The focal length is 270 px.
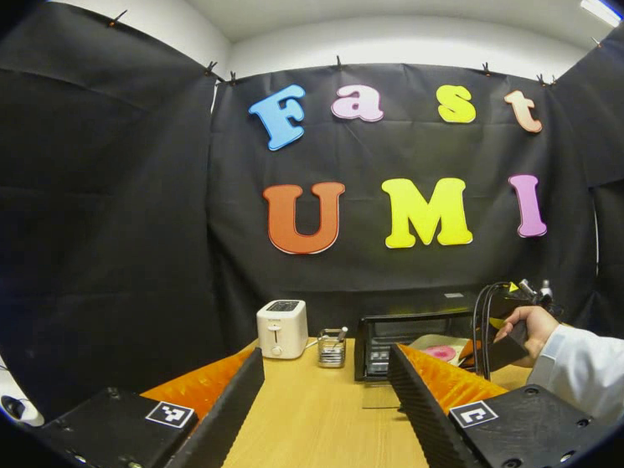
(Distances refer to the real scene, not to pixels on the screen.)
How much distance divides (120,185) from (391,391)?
96.4 cm

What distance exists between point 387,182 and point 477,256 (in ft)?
1.58

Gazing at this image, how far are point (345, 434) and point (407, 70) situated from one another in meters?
1.54

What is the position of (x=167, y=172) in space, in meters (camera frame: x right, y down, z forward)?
(-0.516, -0.248, 0.828)

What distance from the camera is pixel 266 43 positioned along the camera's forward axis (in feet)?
4.73

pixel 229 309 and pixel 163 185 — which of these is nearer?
pixel 163 185

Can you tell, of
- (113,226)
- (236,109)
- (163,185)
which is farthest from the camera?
(236,109)

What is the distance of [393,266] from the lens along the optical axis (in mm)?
933

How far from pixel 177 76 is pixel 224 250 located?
85.7 cm

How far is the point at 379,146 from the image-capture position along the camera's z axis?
1.01 metres

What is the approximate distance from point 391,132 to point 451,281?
71.7 cm

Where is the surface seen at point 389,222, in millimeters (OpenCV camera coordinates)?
(286, -50, 967)

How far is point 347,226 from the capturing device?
98.7 cm

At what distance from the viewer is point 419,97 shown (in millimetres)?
1004

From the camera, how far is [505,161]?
0.88 metres

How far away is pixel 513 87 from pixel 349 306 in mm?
1475

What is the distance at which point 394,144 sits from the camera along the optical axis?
1.00 m

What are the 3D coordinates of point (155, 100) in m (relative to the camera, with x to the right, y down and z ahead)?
(-0.583, -0.550, 0.742)

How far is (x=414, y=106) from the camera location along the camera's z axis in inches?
39.53

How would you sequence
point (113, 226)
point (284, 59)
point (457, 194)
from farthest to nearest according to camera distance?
point (284, 59), point (457, 194), point (113, 226)

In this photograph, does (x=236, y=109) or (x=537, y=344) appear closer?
(x=537, y=344)

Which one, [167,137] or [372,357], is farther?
[167,137]

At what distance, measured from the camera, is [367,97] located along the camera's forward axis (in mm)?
1035
